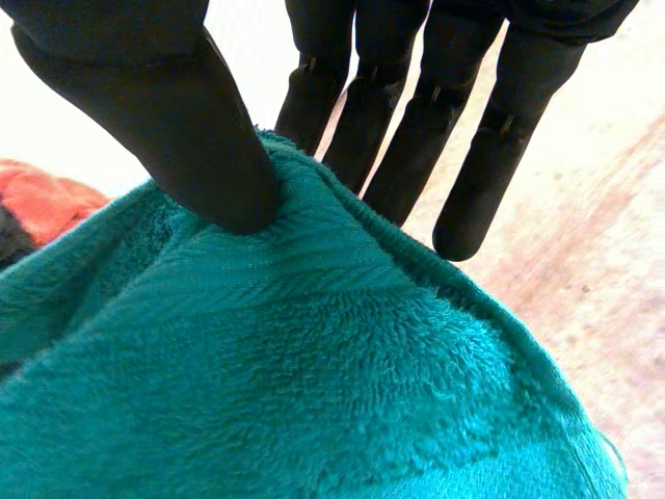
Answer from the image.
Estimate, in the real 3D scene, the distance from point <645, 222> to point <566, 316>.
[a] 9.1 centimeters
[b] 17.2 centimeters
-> [b]
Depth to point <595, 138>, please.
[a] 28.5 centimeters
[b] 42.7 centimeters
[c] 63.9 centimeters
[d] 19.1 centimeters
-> [c]
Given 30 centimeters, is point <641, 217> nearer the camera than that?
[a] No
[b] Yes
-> [a]
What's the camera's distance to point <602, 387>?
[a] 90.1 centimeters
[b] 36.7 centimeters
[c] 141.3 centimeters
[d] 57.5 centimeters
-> [d]
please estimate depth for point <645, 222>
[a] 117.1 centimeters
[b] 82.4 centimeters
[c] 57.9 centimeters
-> [c]
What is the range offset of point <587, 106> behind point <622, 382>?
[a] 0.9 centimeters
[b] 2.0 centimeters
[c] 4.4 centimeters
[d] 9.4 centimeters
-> [d]
